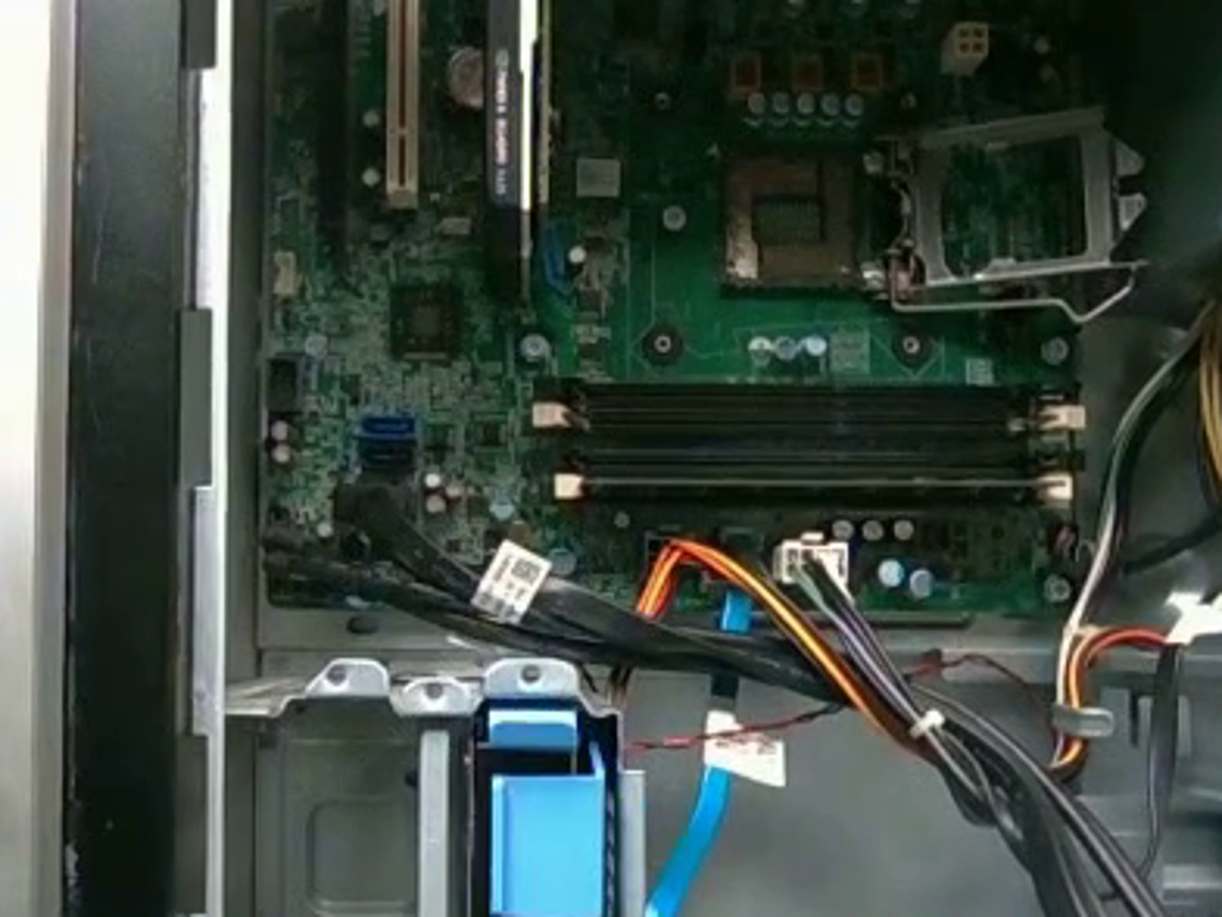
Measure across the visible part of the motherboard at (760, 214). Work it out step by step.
True size ~ 24.8 cm
Endpoints: (269, 206), (1126, 220)
Size in the image = sqrt((1126 - 269)**2 + (220 - 206)**2) = 857 px
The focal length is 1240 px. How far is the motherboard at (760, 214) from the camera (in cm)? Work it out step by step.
Depth = focal length * true size / size in the image = 1240 * 24.8 / 857 = 35.9 cm
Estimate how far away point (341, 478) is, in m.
0.370
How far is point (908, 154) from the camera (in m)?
0.369
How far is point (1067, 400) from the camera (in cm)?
35.8
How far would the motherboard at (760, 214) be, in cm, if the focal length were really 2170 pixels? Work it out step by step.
Depth = focal length * true size / size in the image = 2170 * 24.8 / 857 = 62.8 cm
